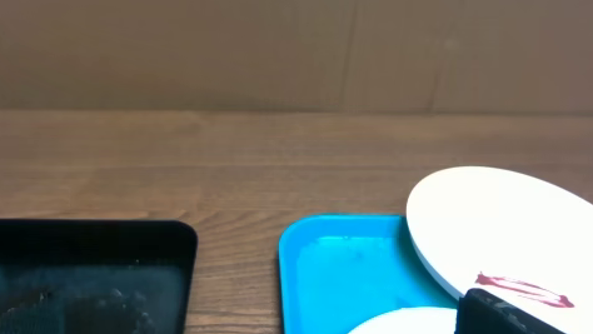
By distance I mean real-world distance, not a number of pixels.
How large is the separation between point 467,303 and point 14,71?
660 mm

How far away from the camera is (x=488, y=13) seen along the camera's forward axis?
0.580 meters

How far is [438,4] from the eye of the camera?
564 millimetres

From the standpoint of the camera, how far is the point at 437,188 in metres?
0.397

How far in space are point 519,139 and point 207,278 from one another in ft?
1.585

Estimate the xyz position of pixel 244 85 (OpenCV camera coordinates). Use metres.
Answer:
(-0.078, -0.120, 0.596)

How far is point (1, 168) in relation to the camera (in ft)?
1.405

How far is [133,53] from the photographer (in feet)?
1.808

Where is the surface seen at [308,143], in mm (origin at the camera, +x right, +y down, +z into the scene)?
(14, -31, 538)

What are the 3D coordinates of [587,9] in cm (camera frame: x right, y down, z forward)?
(40.3, -21.9, 59.6)

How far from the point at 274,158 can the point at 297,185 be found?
63mm

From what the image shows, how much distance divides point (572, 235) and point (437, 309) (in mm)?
179

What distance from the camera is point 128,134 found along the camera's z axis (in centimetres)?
52.2

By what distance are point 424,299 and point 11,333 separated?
30.0 cm

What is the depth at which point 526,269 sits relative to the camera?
1.168ft

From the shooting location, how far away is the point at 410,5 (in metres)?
0.560

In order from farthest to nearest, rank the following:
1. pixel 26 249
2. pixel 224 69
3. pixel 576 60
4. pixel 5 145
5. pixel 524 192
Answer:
pixel 576 60 > pixel 224 69 > pixel 5 145 > pixel 524 192 > pixel 26 249

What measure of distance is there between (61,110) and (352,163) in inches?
16.78

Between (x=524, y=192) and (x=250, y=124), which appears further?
(x=250, y=124)

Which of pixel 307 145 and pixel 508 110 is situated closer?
pixel 307 145

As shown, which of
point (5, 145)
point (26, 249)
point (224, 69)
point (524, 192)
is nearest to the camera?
point (26, 249)

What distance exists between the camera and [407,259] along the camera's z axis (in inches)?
14.10

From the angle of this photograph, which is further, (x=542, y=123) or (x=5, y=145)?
(x=542, y=123)
